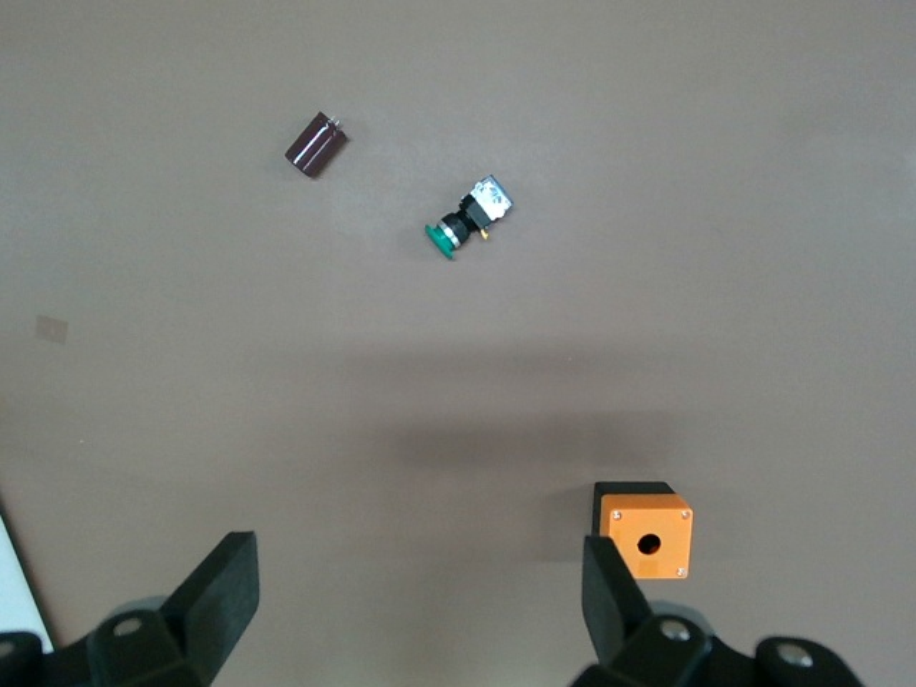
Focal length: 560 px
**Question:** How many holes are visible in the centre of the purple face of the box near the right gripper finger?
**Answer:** The face is orange, with one central hole.

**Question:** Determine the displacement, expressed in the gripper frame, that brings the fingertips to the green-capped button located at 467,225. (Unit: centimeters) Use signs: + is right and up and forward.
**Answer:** [1.9, 12.9, 35.7]

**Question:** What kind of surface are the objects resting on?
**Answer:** They are resting on a plain, greyish-beige flat surface.

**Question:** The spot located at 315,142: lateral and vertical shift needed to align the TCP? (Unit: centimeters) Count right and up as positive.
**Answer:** [-11.5, 20.1]

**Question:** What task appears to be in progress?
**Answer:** Possibly picking up small parts

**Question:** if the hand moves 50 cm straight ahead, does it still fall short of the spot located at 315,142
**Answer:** No

